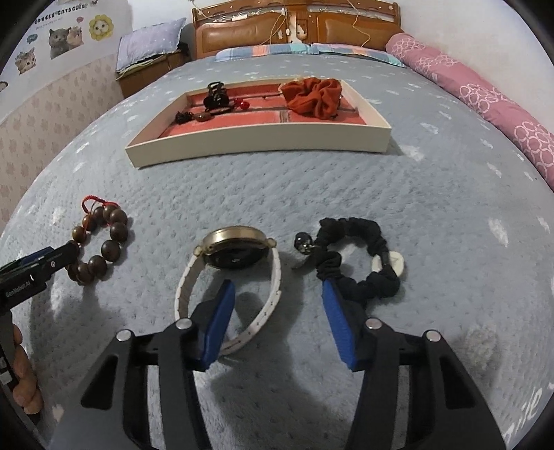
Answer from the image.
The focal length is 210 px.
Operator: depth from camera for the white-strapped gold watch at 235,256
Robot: 12.8 centimetres
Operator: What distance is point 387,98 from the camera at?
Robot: 37.7 centimetres
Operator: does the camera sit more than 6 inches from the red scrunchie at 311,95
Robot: Yes
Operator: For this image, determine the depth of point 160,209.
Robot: 18.3 centimetres
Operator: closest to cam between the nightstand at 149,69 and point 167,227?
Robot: Point 167,227
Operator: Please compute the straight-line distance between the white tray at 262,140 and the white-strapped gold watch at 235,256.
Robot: 14.2 centimetres
